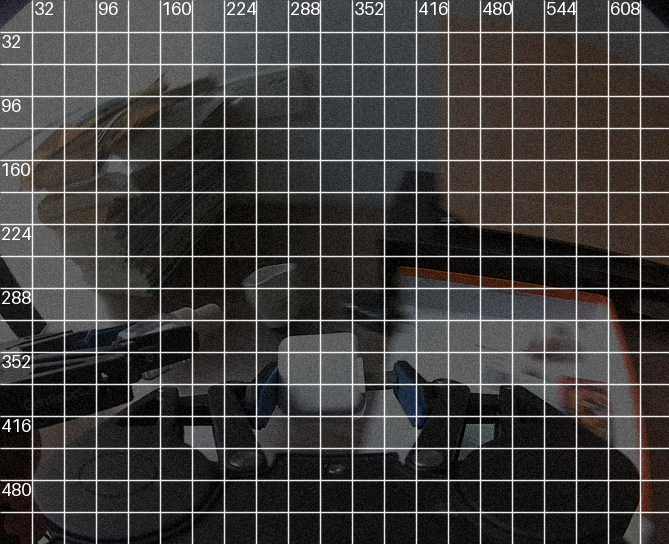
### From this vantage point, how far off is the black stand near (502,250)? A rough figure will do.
26cm.

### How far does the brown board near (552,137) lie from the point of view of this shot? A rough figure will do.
24cm.

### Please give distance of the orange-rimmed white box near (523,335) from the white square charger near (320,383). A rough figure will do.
22cm.

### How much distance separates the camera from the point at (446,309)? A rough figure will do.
31cm.

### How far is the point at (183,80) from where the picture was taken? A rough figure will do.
43cm.

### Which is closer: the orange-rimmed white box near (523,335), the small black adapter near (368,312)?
The orange-rimmed white box.

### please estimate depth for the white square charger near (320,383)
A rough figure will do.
12cm.

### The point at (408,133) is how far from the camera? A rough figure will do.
41cm.

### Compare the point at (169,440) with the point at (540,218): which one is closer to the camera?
The point at (169,440).

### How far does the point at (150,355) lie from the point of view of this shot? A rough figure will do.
13cm.

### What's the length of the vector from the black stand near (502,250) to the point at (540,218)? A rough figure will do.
5cm.

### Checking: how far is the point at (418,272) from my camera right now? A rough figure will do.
29cm.

